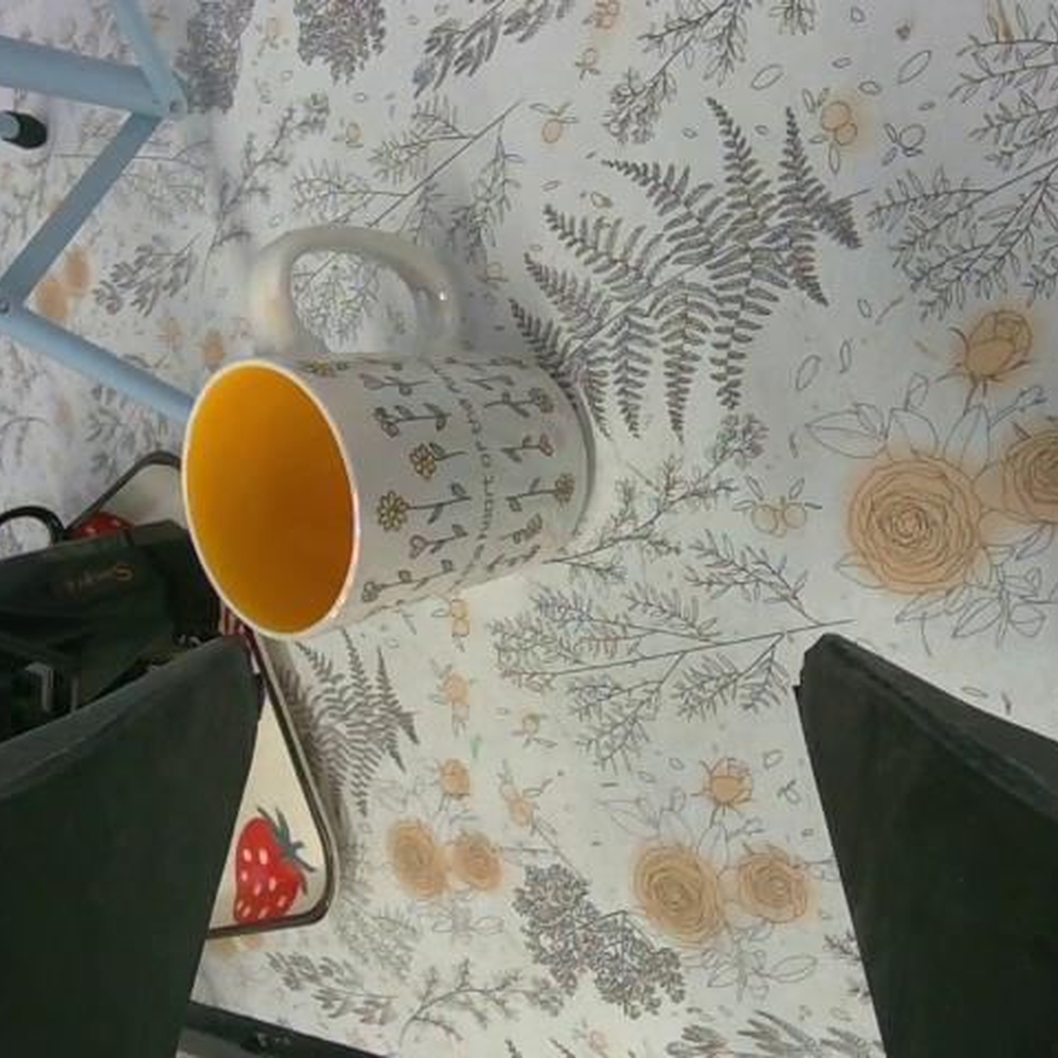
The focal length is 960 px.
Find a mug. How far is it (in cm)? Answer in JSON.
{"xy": [389, 472], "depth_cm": 27.4}
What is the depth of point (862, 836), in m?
0.122
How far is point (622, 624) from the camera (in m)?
0.362
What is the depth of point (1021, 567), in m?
0.272
